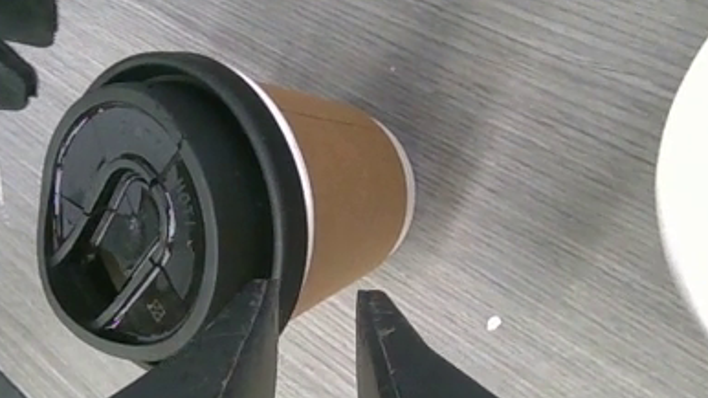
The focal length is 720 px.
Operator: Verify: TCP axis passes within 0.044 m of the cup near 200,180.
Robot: Yes
